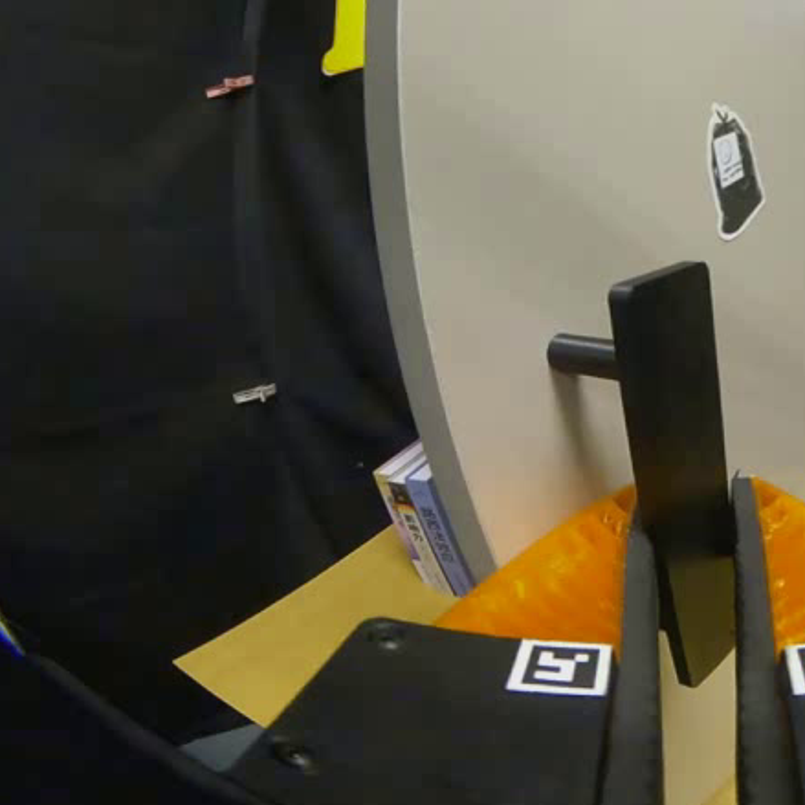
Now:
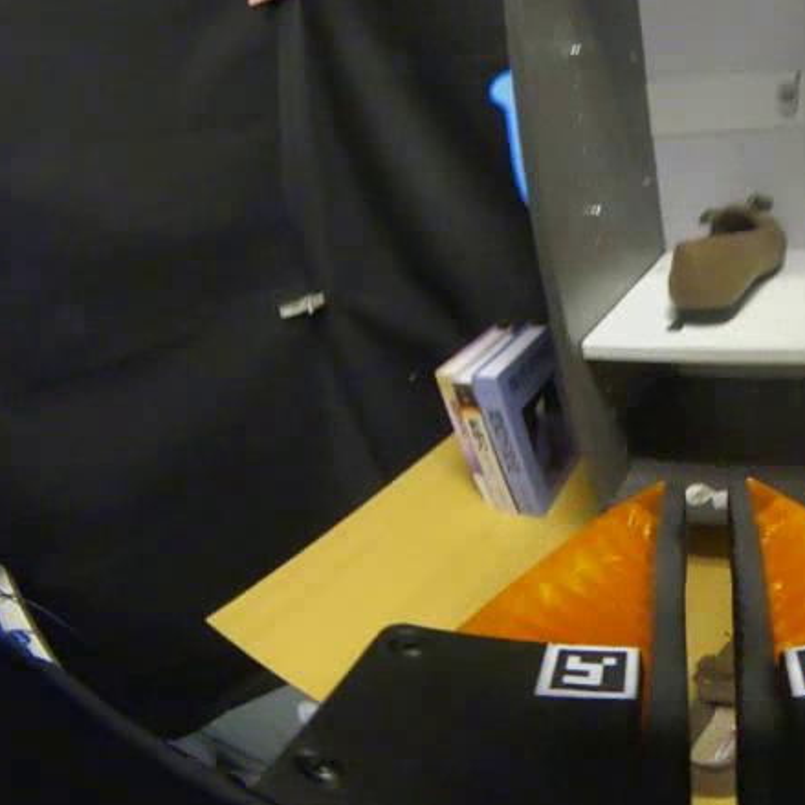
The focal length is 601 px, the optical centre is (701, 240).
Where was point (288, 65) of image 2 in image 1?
[243, 159]
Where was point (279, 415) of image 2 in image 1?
[233, 493]
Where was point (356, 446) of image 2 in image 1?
[307, 525]
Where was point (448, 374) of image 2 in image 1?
[384, 475]
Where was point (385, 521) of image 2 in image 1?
[333, 600]
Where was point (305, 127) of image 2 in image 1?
[258, 222]
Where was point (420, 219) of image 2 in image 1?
[364, 319]
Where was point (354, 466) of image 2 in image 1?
[305, 544]
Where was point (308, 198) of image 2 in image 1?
[260, 291]
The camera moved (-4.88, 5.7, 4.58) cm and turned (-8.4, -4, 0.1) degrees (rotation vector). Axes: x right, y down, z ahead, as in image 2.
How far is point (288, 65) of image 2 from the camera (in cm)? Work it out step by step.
Match in image 1: (243, 159)
Lens distortion: too large to triangulate
Depth ≈ 82.9 cm
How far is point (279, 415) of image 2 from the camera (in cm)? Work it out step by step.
Match in image 1: (233, 493)
Lens distortion: too large to triangulate
Depth ≈ 83.8 cm
